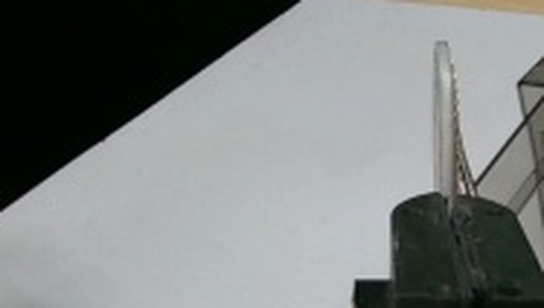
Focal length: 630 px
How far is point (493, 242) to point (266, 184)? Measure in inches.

12.6 inches

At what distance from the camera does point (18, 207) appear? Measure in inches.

19.7 inches

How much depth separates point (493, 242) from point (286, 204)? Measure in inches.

11.5 inches

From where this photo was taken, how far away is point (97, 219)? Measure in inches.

17.4 inches

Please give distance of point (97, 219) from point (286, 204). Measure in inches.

5.5 inches

